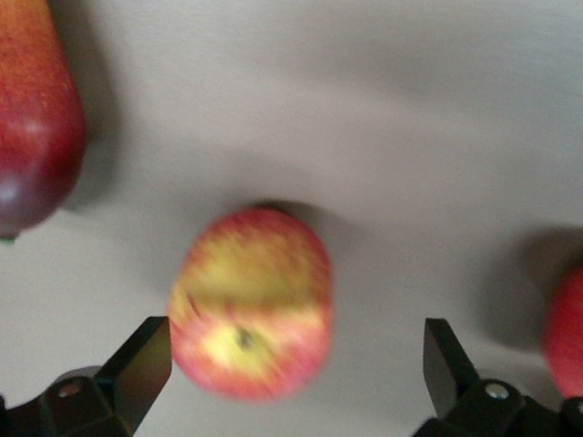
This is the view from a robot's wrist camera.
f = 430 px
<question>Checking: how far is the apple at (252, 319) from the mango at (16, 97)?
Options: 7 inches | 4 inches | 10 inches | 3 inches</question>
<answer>4 inches</answer>
